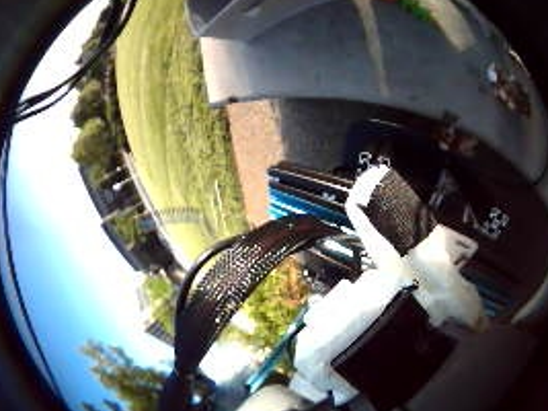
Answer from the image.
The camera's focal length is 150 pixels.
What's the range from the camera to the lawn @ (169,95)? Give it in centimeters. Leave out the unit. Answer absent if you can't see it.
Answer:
170.3
